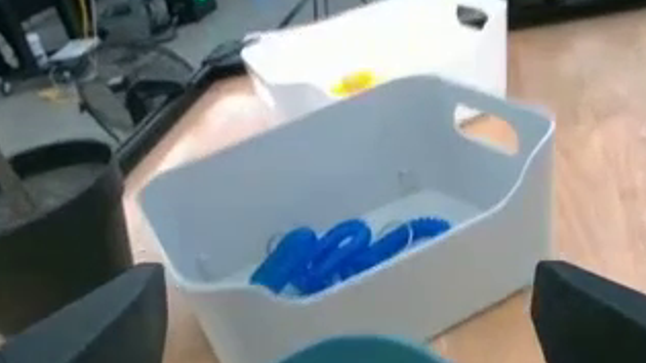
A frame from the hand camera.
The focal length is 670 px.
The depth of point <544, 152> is 32 centimetres.
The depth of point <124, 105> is 275 centimetres.
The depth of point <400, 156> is 44 centimetres.
